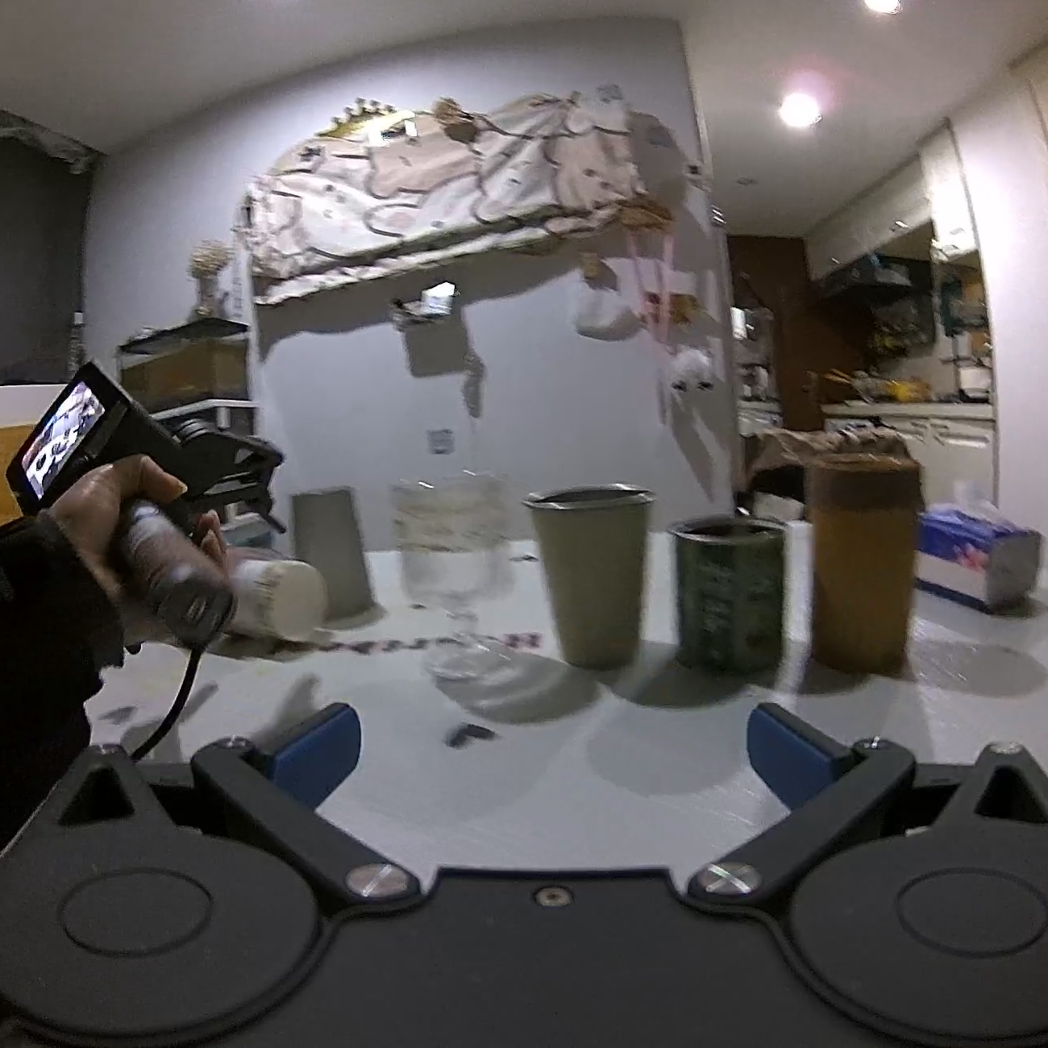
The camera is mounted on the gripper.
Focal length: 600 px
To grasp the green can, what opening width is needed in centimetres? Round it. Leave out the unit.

6

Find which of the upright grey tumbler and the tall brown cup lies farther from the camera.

upright grey tumbler

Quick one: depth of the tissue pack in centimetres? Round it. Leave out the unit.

36

